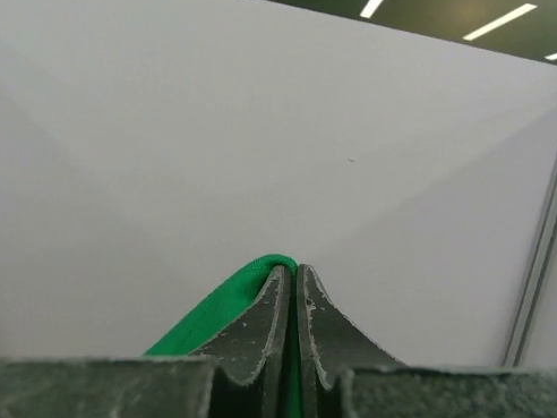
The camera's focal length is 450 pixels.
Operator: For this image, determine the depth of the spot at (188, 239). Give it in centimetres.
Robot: 80.0
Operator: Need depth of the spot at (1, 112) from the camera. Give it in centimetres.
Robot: 76.0
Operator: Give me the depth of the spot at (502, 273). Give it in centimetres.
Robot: 81.5
